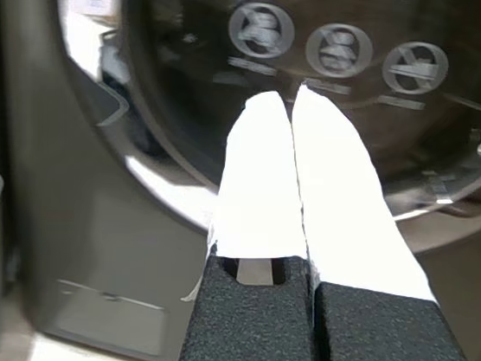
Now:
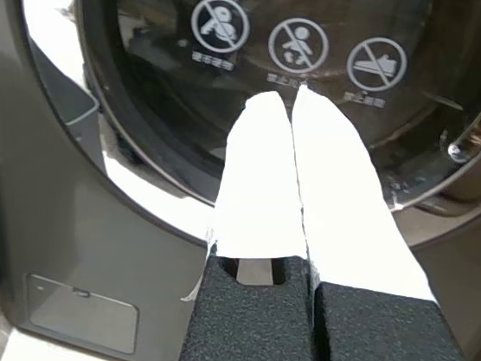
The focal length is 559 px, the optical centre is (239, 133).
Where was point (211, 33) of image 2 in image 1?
[250, 38]
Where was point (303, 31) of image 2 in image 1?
[342, 36]
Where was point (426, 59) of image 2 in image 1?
[461, 62]
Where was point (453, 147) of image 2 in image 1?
out of view
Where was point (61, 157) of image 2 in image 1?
[93, 162]
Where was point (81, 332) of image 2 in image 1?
[107, 336]
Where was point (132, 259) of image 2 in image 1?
[162, 262]
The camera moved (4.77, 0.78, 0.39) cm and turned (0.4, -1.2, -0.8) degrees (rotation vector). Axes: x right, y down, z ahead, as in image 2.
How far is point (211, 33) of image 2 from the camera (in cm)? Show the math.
Same point in image 1: (250, 38)
Lens distortion: small
Corrected for the turn = (250, 38) rotated by (-0.4, 1.2, 0.8) degrees = (263, 42)
Shift in x = 263 - 211 = 52 px
Pixels from centre = 263 - 239 = 24 px
Depth = (focal length * move right - pixels from centre * move ahead) / shift = (559 * 4.77 - 24 * 0.39) / 52 = (2666.43 - 9.36) / 52 = 2657.07 / 52 = 51.1 cm
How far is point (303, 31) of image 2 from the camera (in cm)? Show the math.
Same point in image 1: (342, 36)
Lens distortion: small
Corrected for the turn = (342, 36) rotated by (-0.4, 1.2, 0.8) degrees = (355, 41)
Shift in x = 355 - 303 = 52 px
Pixels from centre = 355 - 239 = 116 px
Depth = (focal length * move right - pixels from centre * move ahead) / shift = (559 * 4.77 - 116 * 0.39) / 52 = (2666.43 - 45.24) / 52 = 2621.19 / 52 = 50.4 cm
